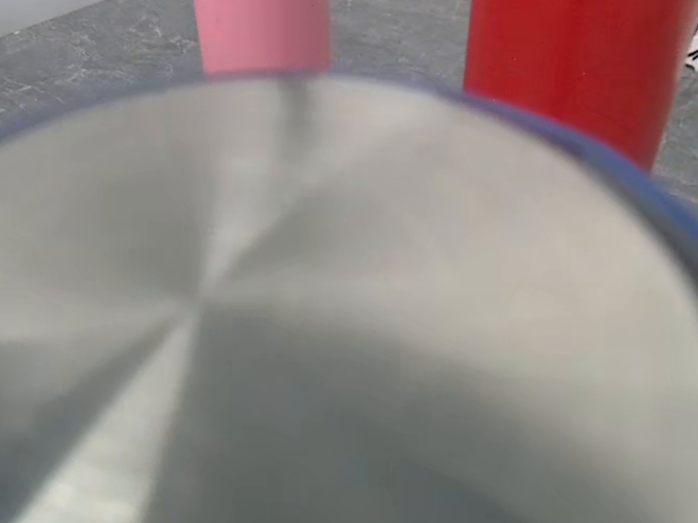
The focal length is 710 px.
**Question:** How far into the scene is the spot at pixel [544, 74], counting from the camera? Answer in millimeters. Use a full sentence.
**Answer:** The distance between the lens and the spot at pixel [544, 74] is 209 mm.

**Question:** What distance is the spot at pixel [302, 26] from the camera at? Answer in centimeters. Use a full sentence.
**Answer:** The distance between the lens and the spot at pixel [302, 26] is 32.1 cm.

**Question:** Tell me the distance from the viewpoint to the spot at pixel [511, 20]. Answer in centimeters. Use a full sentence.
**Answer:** The depth of the spot at pixel [511, 20] is 20.7 cm.

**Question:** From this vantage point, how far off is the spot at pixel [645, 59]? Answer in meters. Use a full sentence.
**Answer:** The z-distance from the camera to the spot at pixel [645, 59] is 0.204 m.

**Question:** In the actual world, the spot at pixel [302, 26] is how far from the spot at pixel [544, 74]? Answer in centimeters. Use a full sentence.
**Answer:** The estimated distance from the spot at pixel [544, 74] to the spot at pixel [302, 26] is 14.4 cm.

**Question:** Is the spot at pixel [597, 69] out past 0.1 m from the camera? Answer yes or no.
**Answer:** yes

